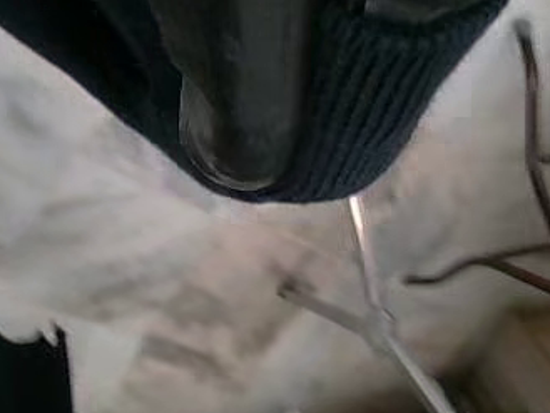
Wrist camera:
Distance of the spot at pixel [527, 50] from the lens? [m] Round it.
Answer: I'd estimate 1.07 metres.
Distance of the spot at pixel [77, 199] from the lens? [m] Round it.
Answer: I'd estimate 1.01 metres.
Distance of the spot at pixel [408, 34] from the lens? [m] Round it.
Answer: I'd estimate 0.07 metres.
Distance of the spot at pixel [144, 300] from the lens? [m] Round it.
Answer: I'd estimate 1.21 metres.
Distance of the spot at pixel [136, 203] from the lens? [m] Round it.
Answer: I'd estimate 1.05 metres.
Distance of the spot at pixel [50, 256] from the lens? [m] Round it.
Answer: I'd estimate 1.06 metres.
